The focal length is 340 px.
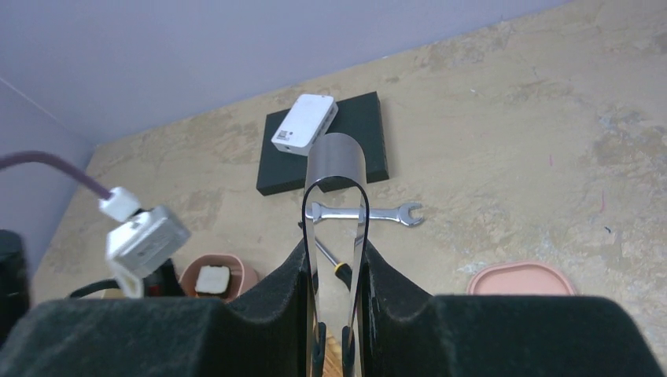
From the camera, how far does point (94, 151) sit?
0.794 m

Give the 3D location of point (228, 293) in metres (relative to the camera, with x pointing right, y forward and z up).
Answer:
(-0.147, 0.449, -0.132)

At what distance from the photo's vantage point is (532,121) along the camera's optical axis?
45.3 cm

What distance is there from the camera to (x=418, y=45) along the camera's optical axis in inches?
23.95

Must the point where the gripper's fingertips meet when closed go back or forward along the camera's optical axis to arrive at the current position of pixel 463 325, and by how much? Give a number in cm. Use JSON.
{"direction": "back", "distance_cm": 11.6}

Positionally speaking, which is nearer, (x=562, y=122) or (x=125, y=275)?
(x=125, y=275)

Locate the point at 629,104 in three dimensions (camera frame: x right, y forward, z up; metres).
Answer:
(0.361, 0.420, 0.111)

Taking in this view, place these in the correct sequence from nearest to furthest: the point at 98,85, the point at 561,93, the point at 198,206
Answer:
the point at 561,93
the point at 198,206
the point at 98,85

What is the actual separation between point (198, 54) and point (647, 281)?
0.713 meters

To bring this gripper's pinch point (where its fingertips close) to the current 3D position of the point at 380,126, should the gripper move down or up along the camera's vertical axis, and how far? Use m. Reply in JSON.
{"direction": "up", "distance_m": 0.124}

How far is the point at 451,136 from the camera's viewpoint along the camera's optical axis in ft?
1.584

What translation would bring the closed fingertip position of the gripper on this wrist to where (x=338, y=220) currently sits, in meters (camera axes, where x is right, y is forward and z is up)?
(0.000, 0.323, -0.011)

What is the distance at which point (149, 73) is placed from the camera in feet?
2.146

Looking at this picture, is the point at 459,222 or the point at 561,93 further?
the point at 561,93

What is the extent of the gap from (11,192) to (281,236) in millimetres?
566

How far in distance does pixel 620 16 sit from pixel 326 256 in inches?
21.74

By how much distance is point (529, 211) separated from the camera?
391 millimetres

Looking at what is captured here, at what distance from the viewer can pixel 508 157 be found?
0.436 meters

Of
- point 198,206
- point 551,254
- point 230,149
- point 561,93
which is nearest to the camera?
point 551,254

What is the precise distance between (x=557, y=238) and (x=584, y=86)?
23.0 centimetres

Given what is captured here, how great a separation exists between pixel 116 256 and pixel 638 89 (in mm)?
586

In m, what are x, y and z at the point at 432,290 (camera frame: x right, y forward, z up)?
(0.104, 0.381, -0.109)

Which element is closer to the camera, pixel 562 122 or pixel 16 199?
pixel 562 122

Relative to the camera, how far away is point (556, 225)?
374mm

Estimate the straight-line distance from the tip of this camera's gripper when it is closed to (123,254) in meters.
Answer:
0.155

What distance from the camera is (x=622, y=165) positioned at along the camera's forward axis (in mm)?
384

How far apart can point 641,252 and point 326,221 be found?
0.349m
